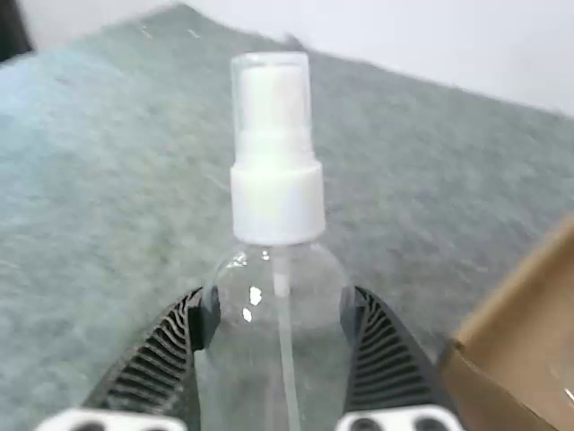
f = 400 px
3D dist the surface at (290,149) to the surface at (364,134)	24.0 centimeters
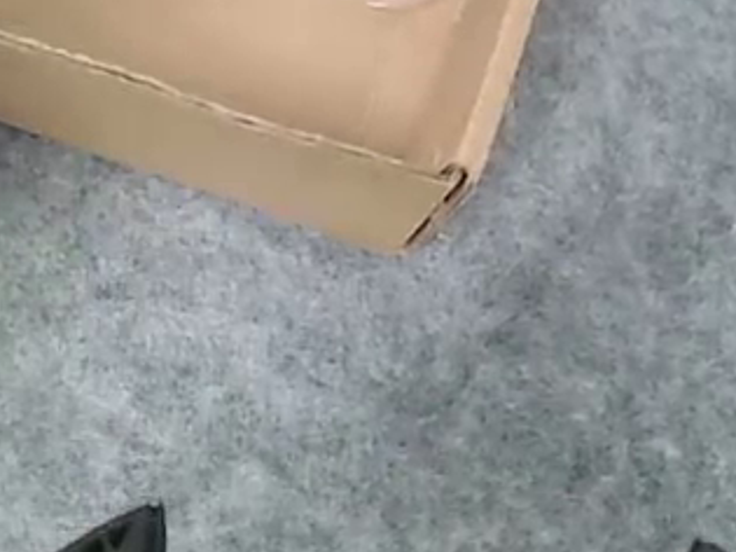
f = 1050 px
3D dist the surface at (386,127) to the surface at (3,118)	8.0 centimeters
